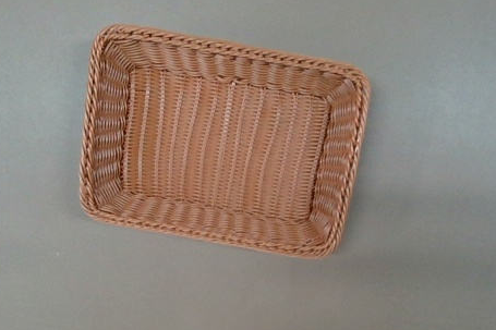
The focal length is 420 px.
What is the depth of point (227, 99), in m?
0.571
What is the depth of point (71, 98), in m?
0.579
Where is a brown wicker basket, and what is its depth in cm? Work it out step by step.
Pixel: (220, 142)
Endpoints: (85, 117), (356, 166)
Span in pixels = sqrt((356 - 85)^2 + (166 - 117)^2) = 275 px
Real span ≈ 34.5 cm
Distance = focal length * real span / span in pixels = 420 * 34.5 / 275 = 52.7 cm
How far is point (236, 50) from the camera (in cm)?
50.6
